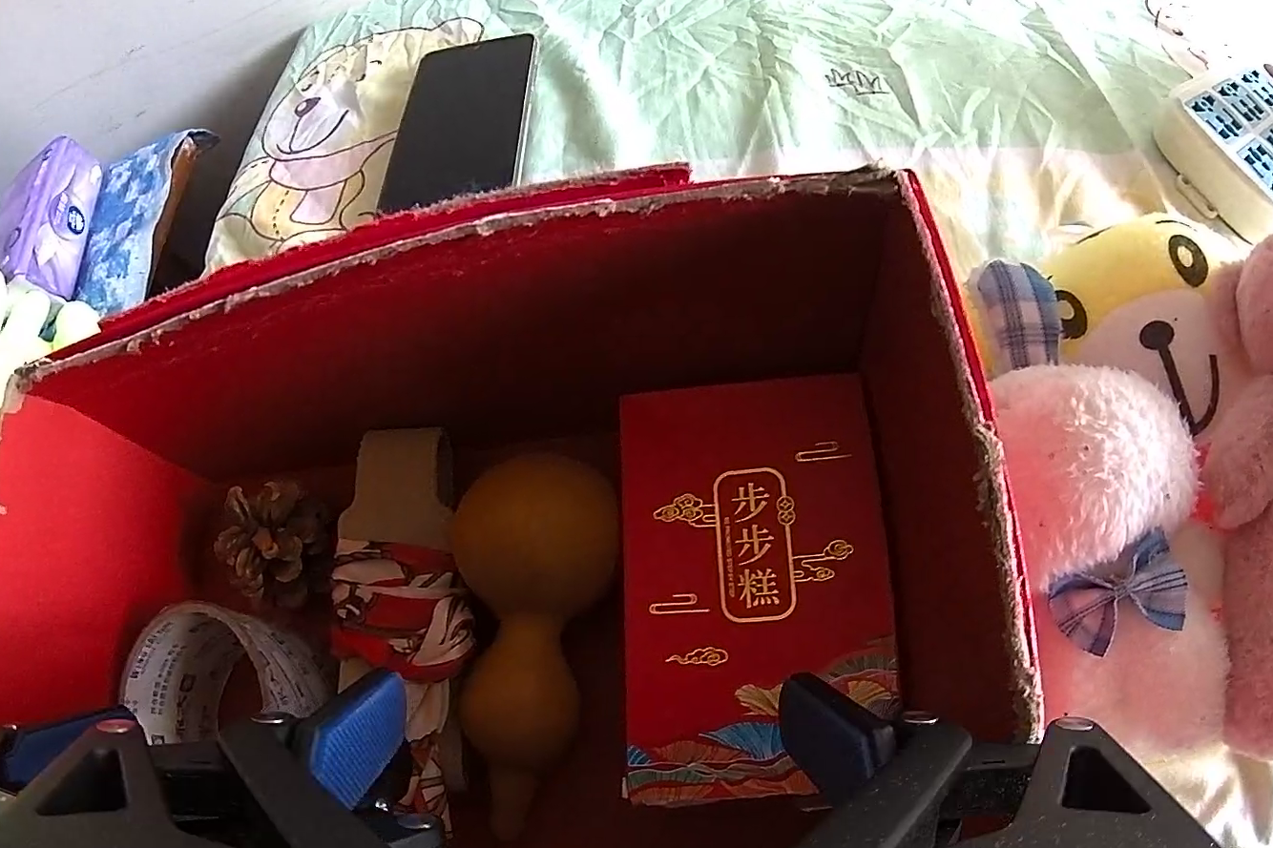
Q1. Compared with the red packet, is the phone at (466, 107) further right or left in the photo?
A1. left

Q2. Across the image, toward the red packet, which way does the brown gourd need to go? Left or right?
A2. right

Q3. What camera-frame translation would place the red cardboard box at (509, 318) exactly where the phone at (466, 107) is (left/right, up/down, forward/back)? Use m.
A3. 0.05 meters to the left / 0.16 meters up / 0.14 meters forward

Q4. The red packet is the goal; which way does the phone move relative to the camera: farther or closer?
A4. closer

Q5. If someone slid the red packet over to the phone, would it travel up or down in the frame?
A5. up

Q6. With respect to the camera, is the phone moved farther or closer when it's brought to the brown gourd?
A6. closer

Q7. Is the red packet less broad than 0.042 meters? (Y/N)
A7. N

Q8. Judging by the image, which way, down or up, should the red cardboard box at (509, 318) go to reach the brown gourd?
A8. down

